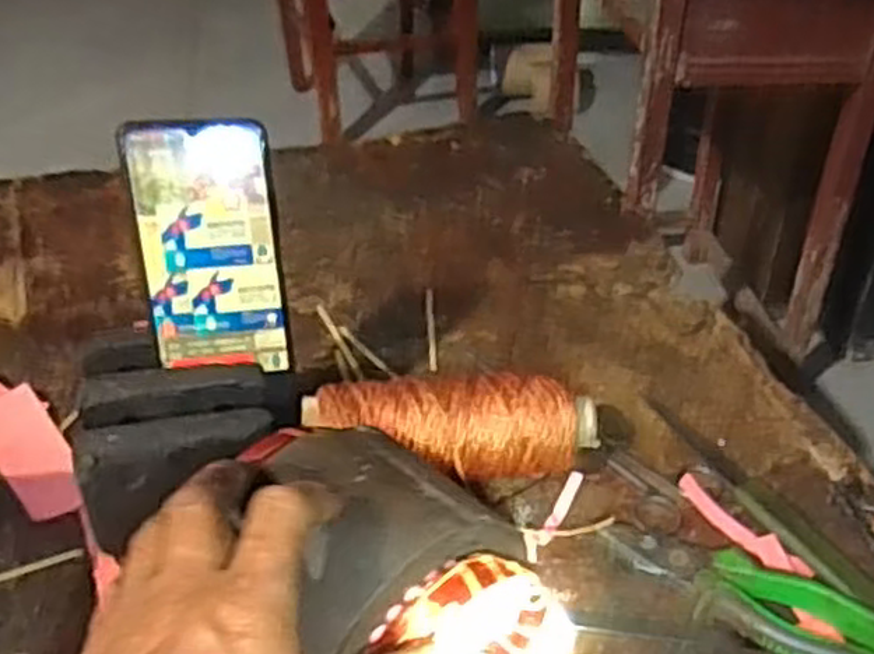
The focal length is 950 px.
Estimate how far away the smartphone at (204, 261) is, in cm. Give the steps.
Opposite edges: (189, 121), (217, 365)
True span across the line of sight ≈ 14.1 cm
Span in pixels = √((217 − 189)² + (365 − 121)²) = 246 px
Depth = focal length × true span / span in pixels = 950 × 14.1 / 246 = 54.5 cm
